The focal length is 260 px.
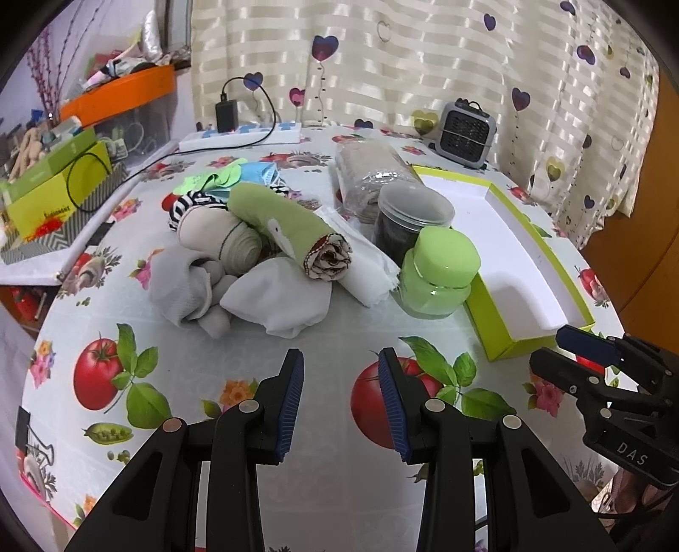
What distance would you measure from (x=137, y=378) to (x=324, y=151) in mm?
438

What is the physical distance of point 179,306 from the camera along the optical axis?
0.148m

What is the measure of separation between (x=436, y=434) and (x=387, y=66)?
0.648 m

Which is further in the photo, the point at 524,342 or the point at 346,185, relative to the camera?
the point at 346,185

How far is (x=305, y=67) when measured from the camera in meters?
0.418

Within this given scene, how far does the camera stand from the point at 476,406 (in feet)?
0.520

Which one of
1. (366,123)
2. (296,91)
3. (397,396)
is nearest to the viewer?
(397,396)

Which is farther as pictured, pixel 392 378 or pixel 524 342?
pixel 524 342

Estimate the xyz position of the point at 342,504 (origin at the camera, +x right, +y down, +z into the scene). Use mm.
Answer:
(2, 125, 114)

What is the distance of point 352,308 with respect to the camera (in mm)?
208

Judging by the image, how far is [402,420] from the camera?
7.4cm

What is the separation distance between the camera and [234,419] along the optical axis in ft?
0.228

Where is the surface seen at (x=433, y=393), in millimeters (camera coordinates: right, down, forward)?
(67, 74, 165)

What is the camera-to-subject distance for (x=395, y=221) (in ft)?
0.667

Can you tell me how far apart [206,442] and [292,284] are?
116 millimetres

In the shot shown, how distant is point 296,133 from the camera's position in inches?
17.14

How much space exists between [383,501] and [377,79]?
684 mm

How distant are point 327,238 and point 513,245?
0.281 meters

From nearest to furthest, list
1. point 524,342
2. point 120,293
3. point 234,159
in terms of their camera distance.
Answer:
point 524,342 < point 120,293 < point 234,159

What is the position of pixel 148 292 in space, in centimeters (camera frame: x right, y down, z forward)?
(-17.6, 0.3, 19.6)

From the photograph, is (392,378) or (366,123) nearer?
(392,378)

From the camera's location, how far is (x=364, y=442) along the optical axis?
5.55 inches

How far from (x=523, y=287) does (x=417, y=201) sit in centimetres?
16.2
